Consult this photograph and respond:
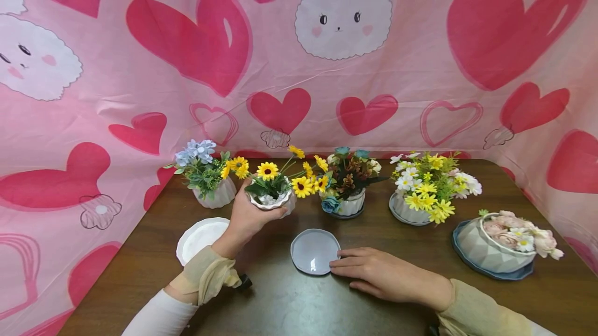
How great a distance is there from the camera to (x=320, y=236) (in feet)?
1.620

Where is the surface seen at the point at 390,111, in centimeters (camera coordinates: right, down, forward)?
(23.5, -15.9, 56.2)

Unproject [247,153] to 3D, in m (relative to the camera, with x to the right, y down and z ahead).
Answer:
(-0.174, -0.050, 0.721)

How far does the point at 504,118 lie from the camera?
0.564 metres

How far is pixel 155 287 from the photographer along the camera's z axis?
17.61 inches

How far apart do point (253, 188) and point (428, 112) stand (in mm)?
479

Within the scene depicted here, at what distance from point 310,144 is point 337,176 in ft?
0.597

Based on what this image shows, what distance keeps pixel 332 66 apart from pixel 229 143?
1.252ft

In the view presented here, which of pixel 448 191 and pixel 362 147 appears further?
pixel 362 147

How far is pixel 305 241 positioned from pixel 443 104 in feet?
1.622

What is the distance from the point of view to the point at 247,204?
396mm

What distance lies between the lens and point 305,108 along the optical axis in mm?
544

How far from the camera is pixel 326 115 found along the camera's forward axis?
55.8cm

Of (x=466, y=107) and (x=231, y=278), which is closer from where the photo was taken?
(x=231, y=278)

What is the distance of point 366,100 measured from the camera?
1.746 feet

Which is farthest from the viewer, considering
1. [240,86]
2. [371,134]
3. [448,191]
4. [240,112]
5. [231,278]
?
[371,134]

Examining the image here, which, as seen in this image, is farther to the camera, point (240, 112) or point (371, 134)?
point (371, 134)

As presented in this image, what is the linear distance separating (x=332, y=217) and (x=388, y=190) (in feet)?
0.606

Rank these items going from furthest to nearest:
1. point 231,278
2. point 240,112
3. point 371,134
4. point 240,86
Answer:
point 371,134, point 240,112, point 240,86, point 231,278

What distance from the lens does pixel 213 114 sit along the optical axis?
1.919 feet

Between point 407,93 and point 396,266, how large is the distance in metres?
0.424

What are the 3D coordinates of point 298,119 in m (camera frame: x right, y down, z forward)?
(-0.004, -0.140, 0.571)

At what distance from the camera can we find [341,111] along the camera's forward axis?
55.1cm
